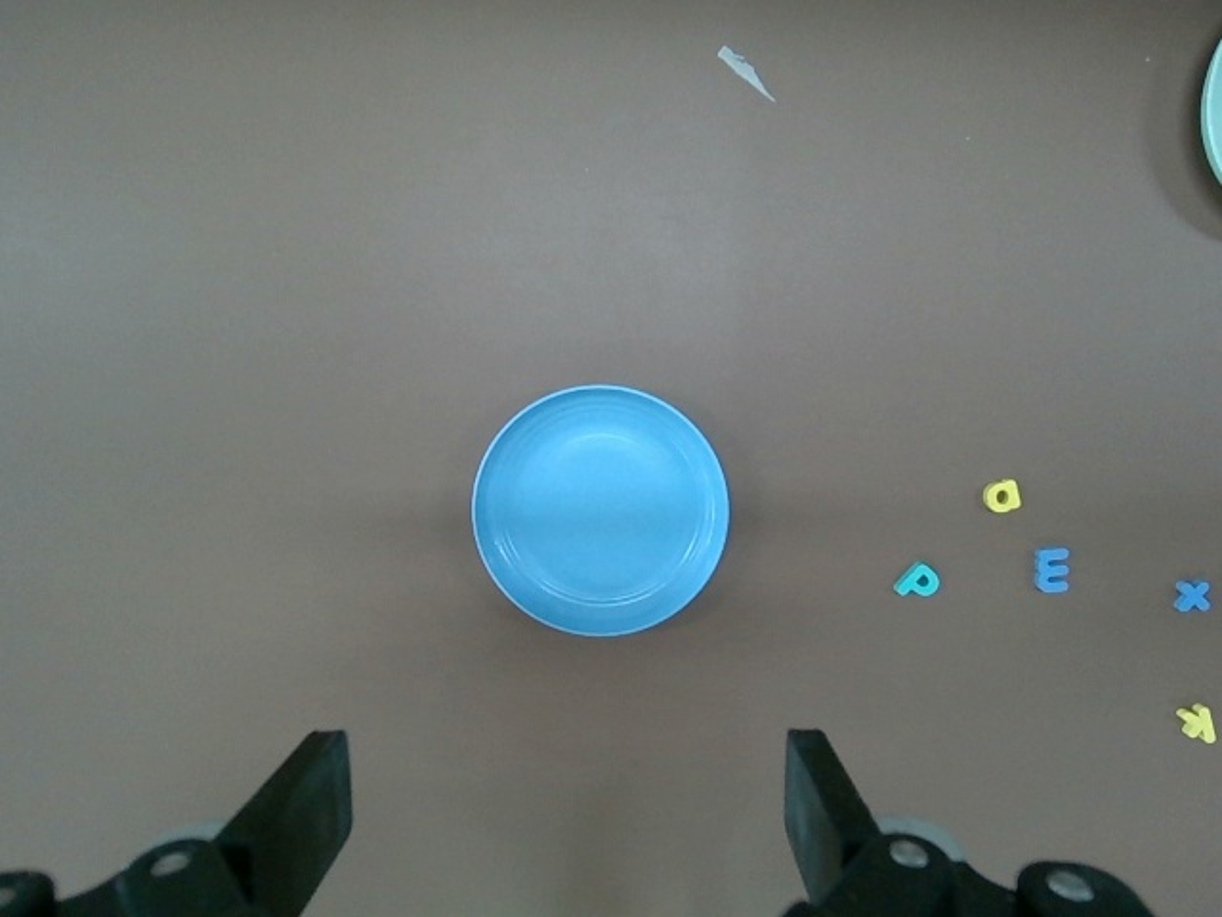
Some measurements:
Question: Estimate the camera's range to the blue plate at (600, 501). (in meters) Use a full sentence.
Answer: The camera is separated from the blue plate at (600, 501) by 0.588 meters.

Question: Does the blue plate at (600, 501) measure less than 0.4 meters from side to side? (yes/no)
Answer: Yes

